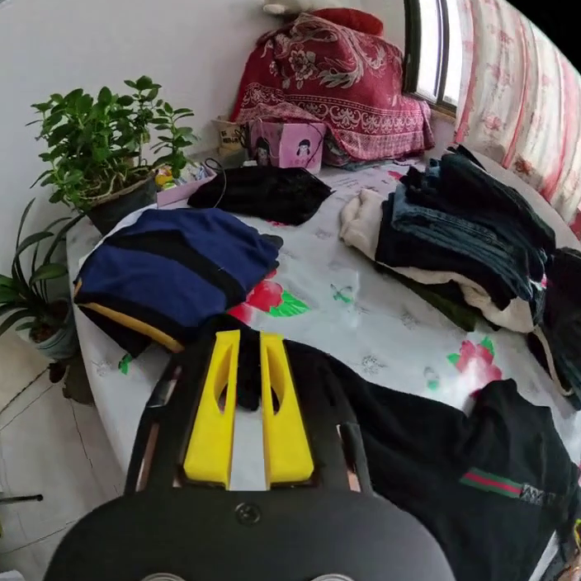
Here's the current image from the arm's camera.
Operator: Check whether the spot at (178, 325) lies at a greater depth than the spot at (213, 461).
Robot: yes
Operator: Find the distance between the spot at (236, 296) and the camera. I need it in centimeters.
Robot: 39.9cm
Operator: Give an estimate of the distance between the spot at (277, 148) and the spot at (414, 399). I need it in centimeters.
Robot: 90.4cm
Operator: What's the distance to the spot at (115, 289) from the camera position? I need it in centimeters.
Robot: 29.7cm
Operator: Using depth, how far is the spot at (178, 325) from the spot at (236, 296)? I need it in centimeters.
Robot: 12.7cm
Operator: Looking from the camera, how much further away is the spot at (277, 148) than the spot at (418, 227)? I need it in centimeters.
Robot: 35.6cm
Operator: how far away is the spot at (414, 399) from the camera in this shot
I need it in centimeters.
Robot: 32.3cm
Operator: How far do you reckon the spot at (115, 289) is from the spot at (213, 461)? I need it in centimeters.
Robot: 35.3cm
